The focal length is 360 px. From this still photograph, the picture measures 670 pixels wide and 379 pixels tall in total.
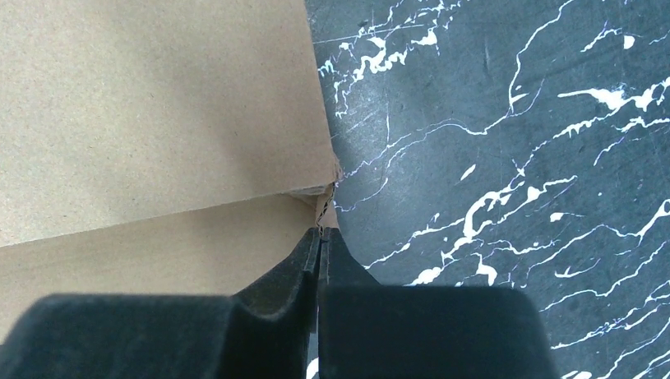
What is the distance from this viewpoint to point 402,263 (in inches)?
7.62

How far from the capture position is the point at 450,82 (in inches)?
6.54

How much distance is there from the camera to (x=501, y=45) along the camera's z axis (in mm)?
163

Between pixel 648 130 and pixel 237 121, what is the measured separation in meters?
0.205

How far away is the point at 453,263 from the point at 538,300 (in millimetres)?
63

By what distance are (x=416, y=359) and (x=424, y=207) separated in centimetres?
16.0

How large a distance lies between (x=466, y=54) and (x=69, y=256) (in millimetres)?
213

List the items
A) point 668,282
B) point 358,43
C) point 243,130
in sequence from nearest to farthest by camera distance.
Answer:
point 243,130 → point 358,43 → point 668,282

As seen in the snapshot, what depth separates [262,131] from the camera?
11.2 cm

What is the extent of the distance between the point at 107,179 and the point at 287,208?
82 millimetres

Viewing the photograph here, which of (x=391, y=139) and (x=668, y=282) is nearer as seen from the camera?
(x=391, y=139)

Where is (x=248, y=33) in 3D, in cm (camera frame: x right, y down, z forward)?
(-2.7, -4.8, 11.1)

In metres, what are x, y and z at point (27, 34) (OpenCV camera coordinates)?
(-0.086, -0.043, 0.101)

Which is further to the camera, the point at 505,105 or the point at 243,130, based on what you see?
the point at 505,105

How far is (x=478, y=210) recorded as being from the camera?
0.615 feet

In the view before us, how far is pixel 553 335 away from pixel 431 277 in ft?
0.311

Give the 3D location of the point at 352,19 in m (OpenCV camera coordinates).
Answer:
(0.008, -0.074, 0.155)

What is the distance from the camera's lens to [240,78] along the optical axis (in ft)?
0.361

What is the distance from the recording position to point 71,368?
29 mm

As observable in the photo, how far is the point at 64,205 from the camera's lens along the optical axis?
0.354 feet

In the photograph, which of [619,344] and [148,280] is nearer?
[148,280]

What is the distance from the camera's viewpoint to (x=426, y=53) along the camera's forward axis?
0.162 meters

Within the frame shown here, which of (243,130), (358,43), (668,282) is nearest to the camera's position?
(243,130)
